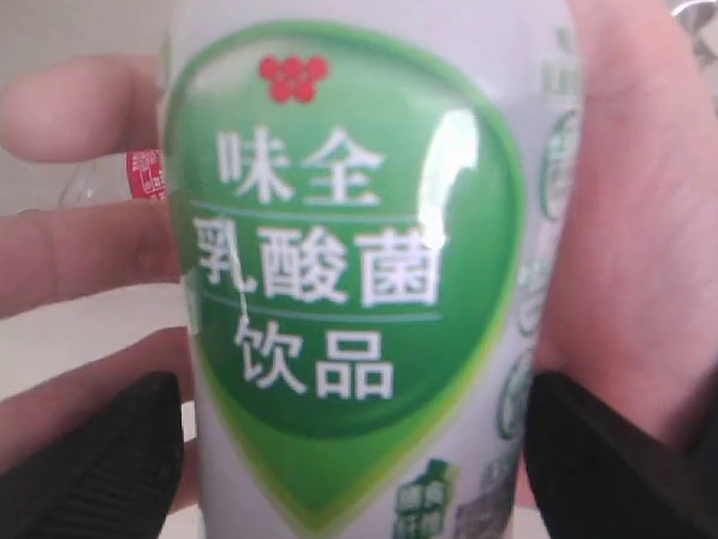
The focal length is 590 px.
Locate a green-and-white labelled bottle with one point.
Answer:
(355,286)

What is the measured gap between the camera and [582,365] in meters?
0.11

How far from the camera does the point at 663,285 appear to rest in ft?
0.31

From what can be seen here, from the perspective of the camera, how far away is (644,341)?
0.10 meters

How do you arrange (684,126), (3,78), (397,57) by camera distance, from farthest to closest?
(3,78)
(684,126)
(397,57)

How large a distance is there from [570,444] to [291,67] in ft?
0.23

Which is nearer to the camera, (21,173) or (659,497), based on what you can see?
(659,497)

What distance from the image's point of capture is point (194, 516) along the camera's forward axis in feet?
0.95

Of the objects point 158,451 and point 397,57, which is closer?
point 397,57

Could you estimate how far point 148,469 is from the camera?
93 mm

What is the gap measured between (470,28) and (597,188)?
3.7cm

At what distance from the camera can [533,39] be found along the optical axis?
0.07 metres

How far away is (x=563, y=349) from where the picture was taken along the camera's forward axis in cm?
10.9

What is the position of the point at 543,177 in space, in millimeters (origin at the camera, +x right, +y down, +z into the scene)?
(24, -12, 79)

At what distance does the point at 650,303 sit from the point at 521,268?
0.094 feet

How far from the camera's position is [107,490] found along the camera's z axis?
78 millimetres

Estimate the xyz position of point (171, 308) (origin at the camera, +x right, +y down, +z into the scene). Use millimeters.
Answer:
(-80, 17, 253)

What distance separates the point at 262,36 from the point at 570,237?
0.06 m
